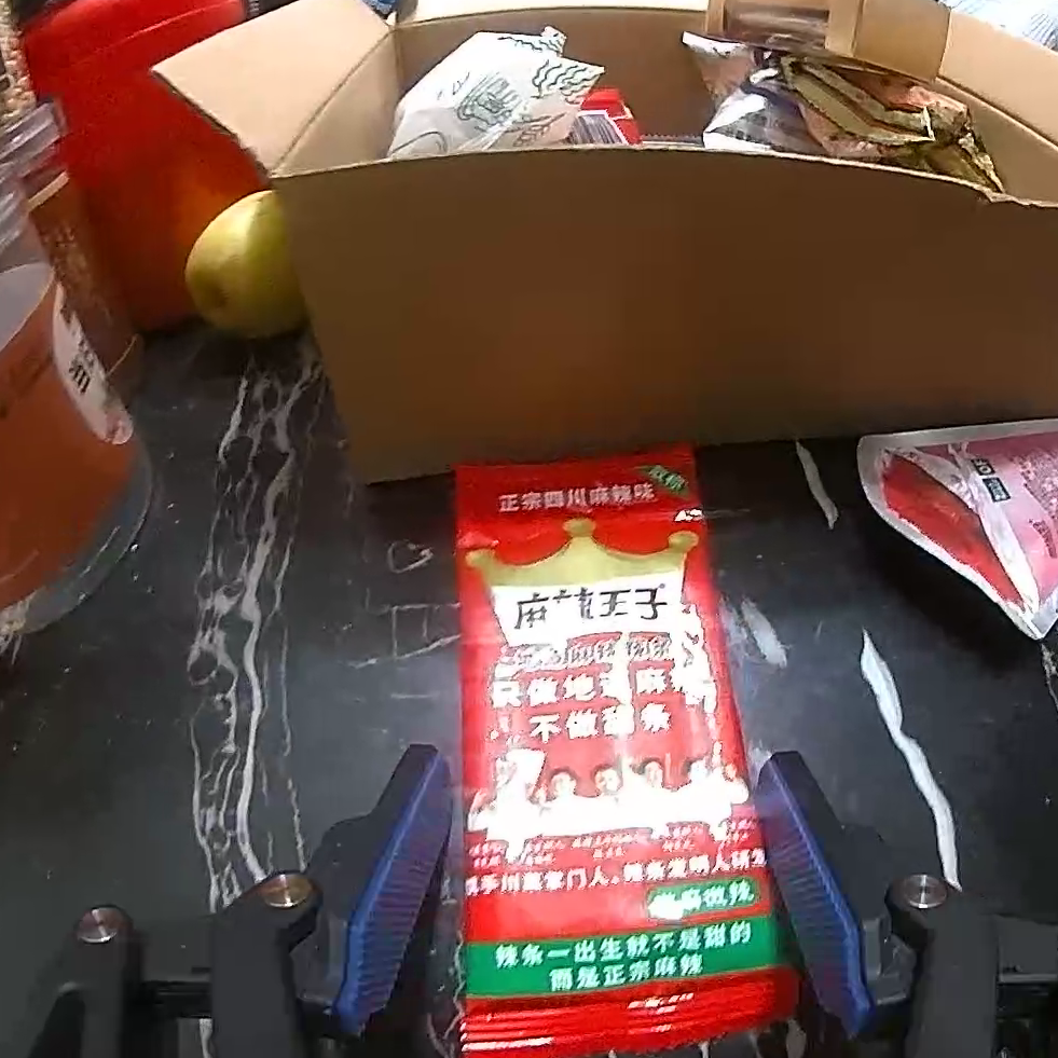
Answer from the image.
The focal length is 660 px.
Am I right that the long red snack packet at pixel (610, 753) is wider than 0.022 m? Yes.
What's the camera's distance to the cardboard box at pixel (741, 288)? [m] I'd estimate 0.129 m.
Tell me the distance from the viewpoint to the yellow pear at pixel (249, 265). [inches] Roughly 6.8 in.
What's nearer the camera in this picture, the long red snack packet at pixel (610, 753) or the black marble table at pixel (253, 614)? The long red snack packet, it seems.
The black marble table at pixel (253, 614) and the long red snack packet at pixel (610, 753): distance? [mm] Around 94 mm.
